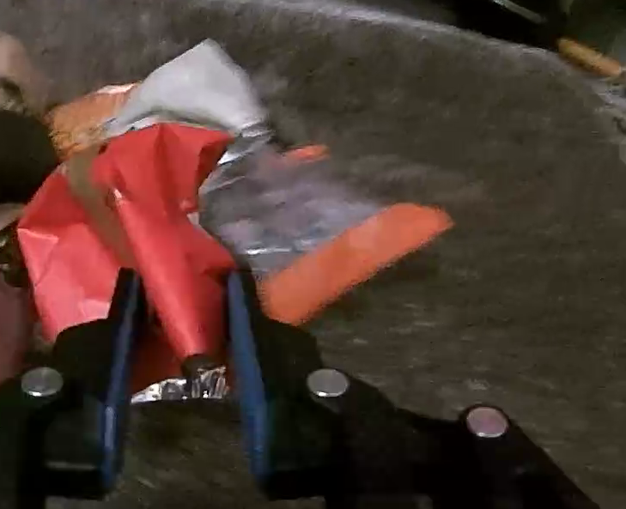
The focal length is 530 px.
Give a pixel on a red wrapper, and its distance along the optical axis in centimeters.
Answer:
[153, 215], 11.8 centimeters

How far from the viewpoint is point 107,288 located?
12.8 centimetres

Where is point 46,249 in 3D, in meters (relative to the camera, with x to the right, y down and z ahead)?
(-0.072, 0.000, 0.133)

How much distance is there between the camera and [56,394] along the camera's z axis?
73mm

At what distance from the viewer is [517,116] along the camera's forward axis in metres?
0.355

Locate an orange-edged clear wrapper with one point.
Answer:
(335, 242)

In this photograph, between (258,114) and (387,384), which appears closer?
(387,384)

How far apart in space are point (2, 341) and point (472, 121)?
1.009ft

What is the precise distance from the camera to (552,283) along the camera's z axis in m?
0.256

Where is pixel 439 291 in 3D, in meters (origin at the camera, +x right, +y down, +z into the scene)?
(0.059, 0.019, 0.244)

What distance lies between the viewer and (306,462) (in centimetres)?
7.4

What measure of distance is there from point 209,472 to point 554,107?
0.348m

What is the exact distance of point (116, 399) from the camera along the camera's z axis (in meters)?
0.079

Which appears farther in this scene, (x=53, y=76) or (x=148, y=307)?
(x=53, y=76)

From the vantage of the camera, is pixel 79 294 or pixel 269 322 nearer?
pixel 269 322

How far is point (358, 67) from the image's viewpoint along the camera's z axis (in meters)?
0.365

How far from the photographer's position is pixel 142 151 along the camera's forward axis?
13.0 cm

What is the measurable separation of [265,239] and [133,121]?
0.115 m

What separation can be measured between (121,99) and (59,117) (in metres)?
0.038
